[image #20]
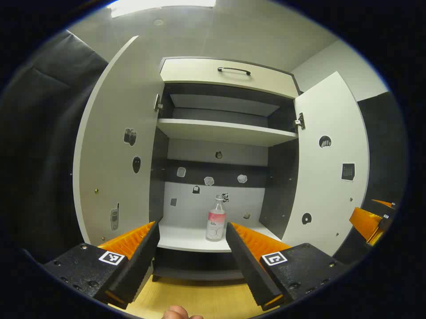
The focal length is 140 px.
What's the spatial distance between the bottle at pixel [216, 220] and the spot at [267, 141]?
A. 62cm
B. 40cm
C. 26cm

B. 40cm

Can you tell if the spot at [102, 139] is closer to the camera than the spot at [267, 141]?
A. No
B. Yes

B. Yes

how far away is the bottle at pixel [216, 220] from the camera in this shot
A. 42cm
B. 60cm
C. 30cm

A. 42cm

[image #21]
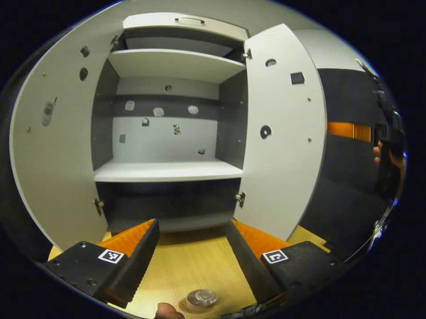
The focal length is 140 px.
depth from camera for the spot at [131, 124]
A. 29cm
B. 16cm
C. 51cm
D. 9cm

C. 51cm

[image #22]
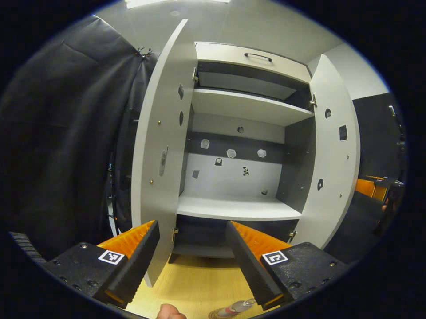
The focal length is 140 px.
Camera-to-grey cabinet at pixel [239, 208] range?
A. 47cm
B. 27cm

A. 47cm

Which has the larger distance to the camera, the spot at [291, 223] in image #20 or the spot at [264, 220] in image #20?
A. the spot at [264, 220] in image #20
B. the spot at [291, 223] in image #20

A. the spot at [264, 220] in image #20

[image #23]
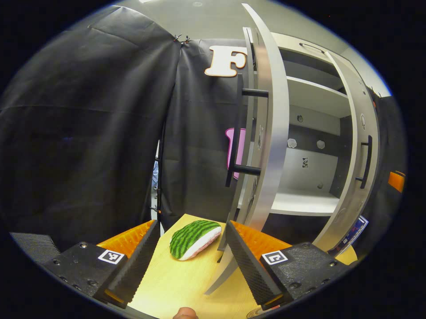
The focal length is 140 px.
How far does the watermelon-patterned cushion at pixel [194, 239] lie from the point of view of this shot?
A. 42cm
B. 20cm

A. 42cm

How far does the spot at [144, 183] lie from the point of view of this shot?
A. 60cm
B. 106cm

A. 60cm

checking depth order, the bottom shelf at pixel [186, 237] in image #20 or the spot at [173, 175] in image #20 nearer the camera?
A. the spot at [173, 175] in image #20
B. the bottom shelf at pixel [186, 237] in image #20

B. the bottom shelf at pixel [186, 237] in image #20

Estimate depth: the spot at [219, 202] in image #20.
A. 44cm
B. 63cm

A. 44cm

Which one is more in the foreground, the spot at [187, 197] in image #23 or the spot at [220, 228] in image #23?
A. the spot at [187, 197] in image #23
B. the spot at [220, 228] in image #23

B. the spot at [220, 228] in image #23

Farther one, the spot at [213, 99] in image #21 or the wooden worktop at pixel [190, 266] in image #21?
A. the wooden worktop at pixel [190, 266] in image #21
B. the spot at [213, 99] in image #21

B. the spot at [213, 99] in image #21

